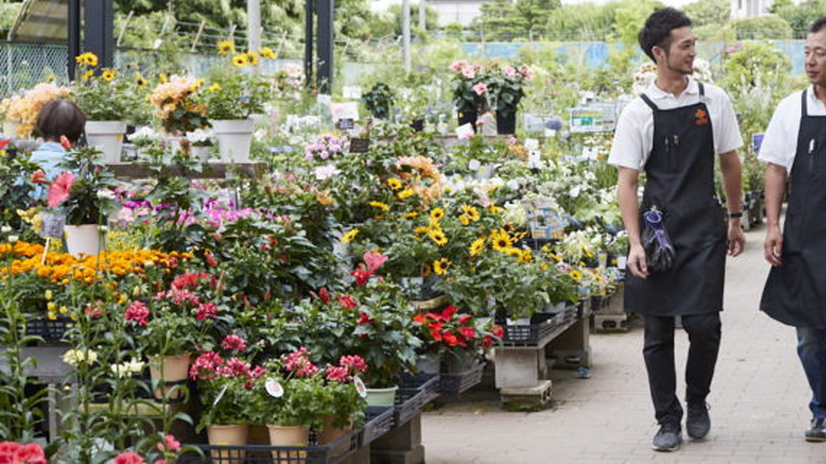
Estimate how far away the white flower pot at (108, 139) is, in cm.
604.3
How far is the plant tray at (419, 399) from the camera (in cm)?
422.3
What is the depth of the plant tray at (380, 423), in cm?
394.2
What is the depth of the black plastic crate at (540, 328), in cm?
556.6
